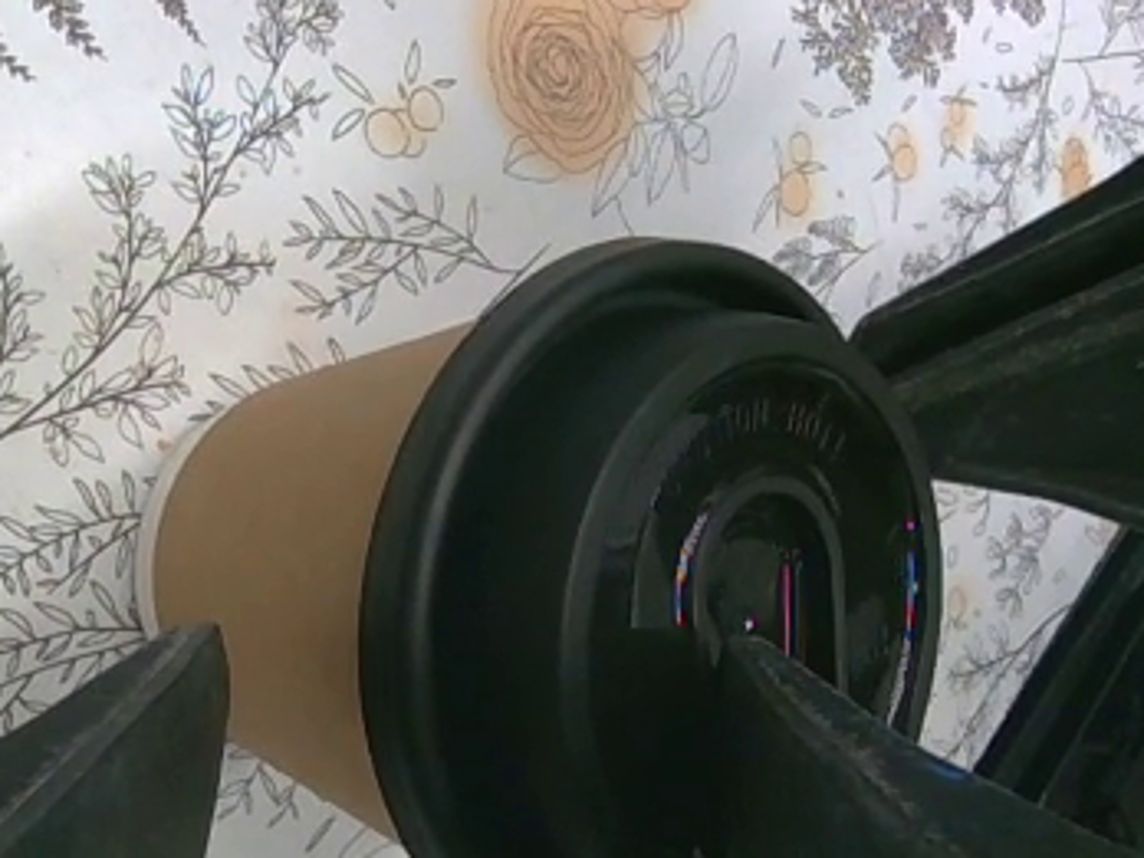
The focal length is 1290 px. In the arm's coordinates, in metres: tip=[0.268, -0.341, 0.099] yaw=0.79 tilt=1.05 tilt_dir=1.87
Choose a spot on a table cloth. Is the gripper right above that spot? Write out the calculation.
Table cloth: at (37, 83)
Where the gripper would land: (465, 664)
Error right in the picture ≈ -0.020 m
Error up in the picture ≈ 0.083 m
Picture right, in the arm's axes = (cos(yaw), sin(yaw)) = (cos(0.79), sin(0.79)) = (0.704, 0.710)
Picture up, in the arm's axes = (-sin(yaw), cos(yaw)) = (-0.710, 0.704)
Move = error right * picture right + error up * picture up = -0.020 * (0.704, 0.710) + 0.083 * (-0.710, 0.704) = (-0.073, 0.044) m
New position = tip + move = (0.268, -0.341) + (-0.073, 0.044) = (0.195, -0.297) m
Distance to move = sqrt((-0.073)^2 + 0.044^2) = 0.085 m
Lined up (within 0.02 m)? 0.085 >= 0.02, so no
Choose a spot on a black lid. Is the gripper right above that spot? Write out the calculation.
Black lid: at (652, 461)
Where the gripper would land: (465, 664)
Error right in the picture ≈ 0.006 m
Error up in the picture ≈ 0.023 m
Picture right, in the arm's axes = (cos(yaw), sin(yaw)) = (cos(0.79), sin(0.79)) = (0.704, 0.710)
Picture up, in the arm's axes = (-sin(yaw), cos(yaw)) = (-0.710, 0.704)
Move = error right * picture right + error up * picture up = 0.006 * (0.704, 0.710) + 0.023 * (-0.710, 0.704) = (-0.012, 0.020) m
New position = tip + move = (0.268, -0.341) + (-0.012, 0.020) = (0.256, -0.321) m
Distance to move = sqrt((-0.012)^2 + 0.020^2) = 0.023 m
Lined up (within 0.02 m)? 0.023 >= 0.02, so no
